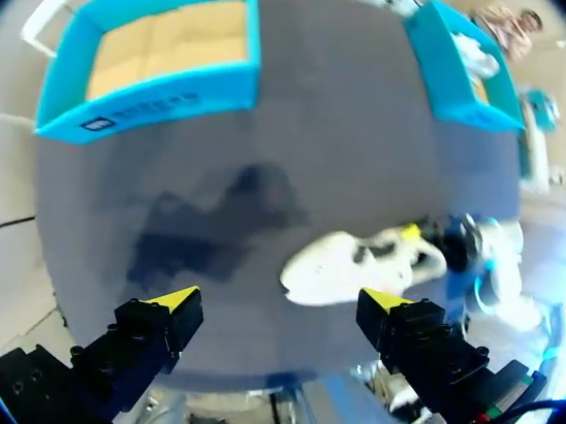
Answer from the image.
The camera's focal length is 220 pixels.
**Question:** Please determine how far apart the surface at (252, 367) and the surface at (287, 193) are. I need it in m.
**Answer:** approx 0.394 m

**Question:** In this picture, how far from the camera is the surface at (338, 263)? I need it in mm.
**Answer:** The surface at (338, 263) sits about 321 mm away.

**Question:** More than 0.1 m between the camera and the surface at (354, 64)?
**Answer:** Yep

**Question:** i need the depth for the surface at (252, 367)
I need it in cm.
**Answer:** I'd estimate 40.1 cm.

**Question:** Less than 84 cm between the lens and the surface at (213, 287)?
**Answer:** Yep

